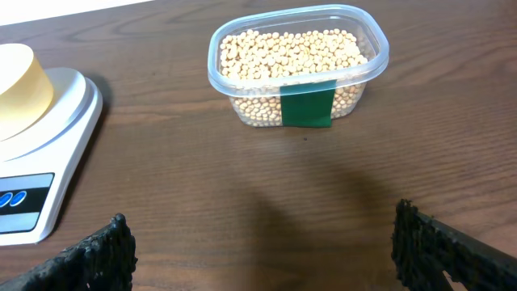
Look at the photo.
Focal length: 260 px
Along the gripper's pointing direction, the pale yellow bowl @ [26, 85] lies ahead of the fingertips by 0.176 meters.
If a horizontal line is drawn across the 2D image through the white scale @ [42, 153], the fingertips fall below it.
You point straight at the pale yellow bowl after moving 0.221 meters left and 0.019 meters up.
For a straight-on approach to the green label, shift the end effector 0.044 meters right and 0.002 meters up.
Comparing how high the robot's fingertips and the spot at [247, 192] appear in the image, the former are lower.
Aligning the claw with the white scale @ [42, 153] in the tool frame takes 0.218 meters left and 0.047 meters down.
